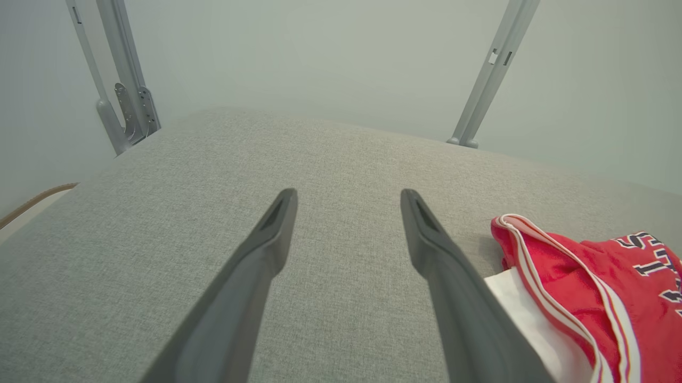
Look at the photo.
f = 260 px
Which is closer to the camera if you compare the point at (577,101) and the point at (172,221)?
The point at (172,221).
Let me know the depth of the point at (142,90). Answer in centimeters. Roughly is fine. Say it as you would aloud.
Seventy centimetres.
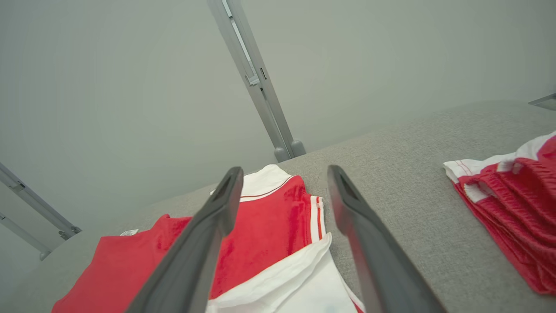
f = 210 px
Which is closer to the camera if you compare the point at (212,76) and the point at (99,150)?
The point at (212,76).
Let me know the depth of the point at (233,284). Answer in centimeters. Roughly is fine. Say it as you would aloud.
Twenty-two centimetres.
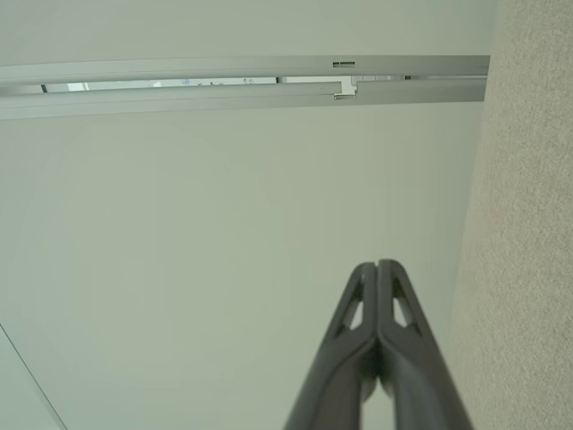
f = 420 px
Which is closer to the camera if you compare the point at (216,274) and the point at (91,6)?
The point at (91,6).
Let me know the depth of the point at (116,38). Answer in centimeters. Roughly is fine. Say it as you would aloud.
Sixty centimetres.
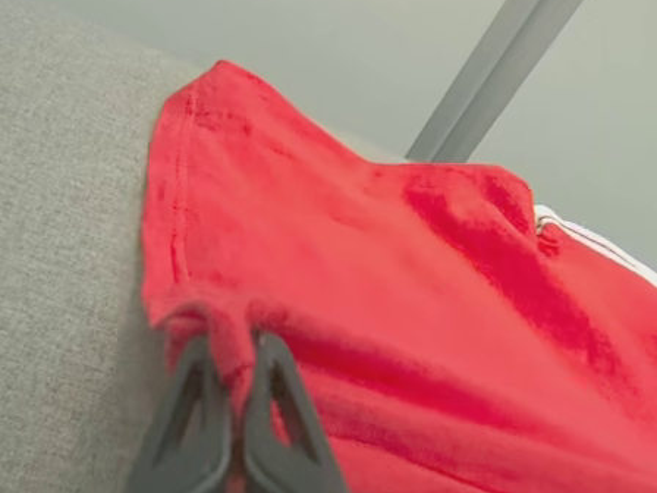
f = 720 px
Which is closer to the camera if you compare the point at (52,373) and the point at (581,200)?
The point at (52,373).
Let me know the depth of the point at (72,294). Answer in centimeters. Roughly is fine. Say it as you would aloud.
Twenty-one centimetres.
